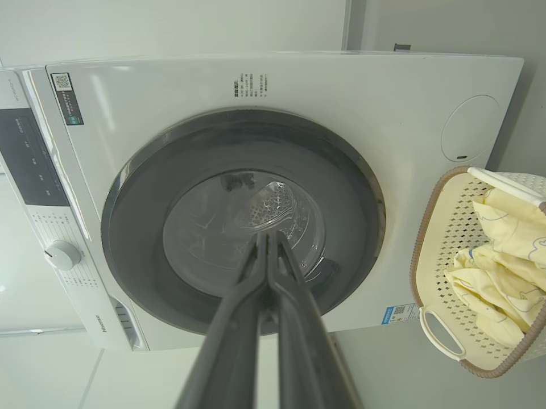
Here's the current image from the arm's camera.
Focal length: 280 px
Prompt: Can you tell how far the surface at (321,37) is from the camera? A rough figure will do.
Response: 0.87 meters

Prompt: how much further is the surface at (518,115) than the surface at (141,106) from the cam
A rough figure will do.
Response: 0.09 meters

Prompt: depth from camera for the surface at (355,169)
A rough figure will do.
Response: 0.41 meters

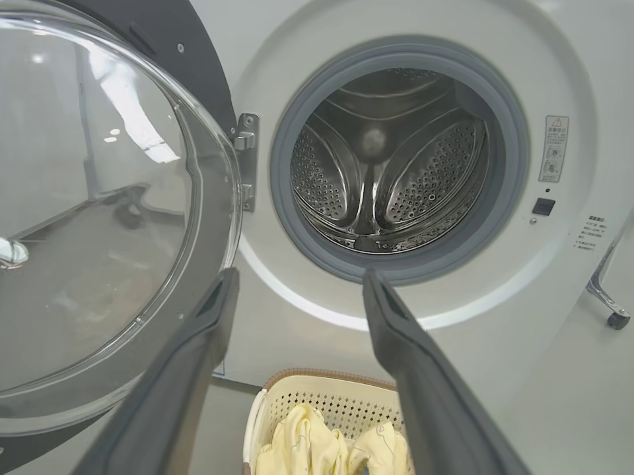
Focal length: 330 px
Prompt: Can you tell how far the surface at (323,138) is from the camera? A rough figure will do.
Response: 0.72 meters

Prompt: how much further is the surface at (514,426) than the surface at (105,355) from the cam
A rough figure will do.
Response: 0.37 meters

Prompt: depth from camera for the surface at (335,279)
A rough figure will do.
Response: 0.51 meters

